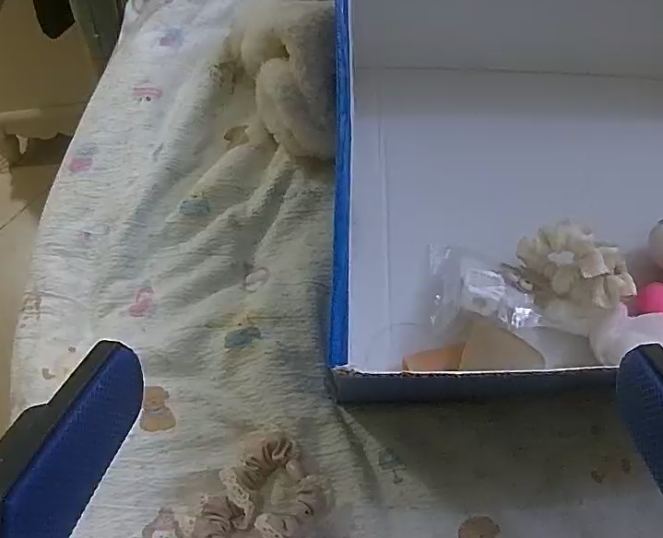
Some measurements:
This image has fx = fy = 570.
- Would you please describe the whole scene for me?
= A pale cloth printed with small colourful figures covers the surface, and an open box with a blue edge and white interior sits on it. Inside the box are a cream scrunchie, some clear plastic, a bright pink item and other small things. Part of a tiled floor is visible at the left, and two dark blue gripper jaws reach in from the sides.
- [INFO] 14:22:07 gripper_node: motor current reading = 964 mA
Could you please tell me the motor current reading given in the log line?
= The motor current reading is 964 mA.
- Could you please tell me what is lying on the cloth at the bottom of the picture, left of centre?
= A beige-pink ruffled scrunchie
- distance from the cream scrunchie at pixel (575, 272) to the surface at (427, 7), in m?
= 0.176
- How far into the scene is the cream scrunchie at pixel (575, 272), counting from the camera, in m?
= 0.278
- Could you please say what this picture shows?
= A gripper's two blue jaws are over a patterned cloth, with an open box of small items on the right and a ruffled scrunchie lying on the cloth.
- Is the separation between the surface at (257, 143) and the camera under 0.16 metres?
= no
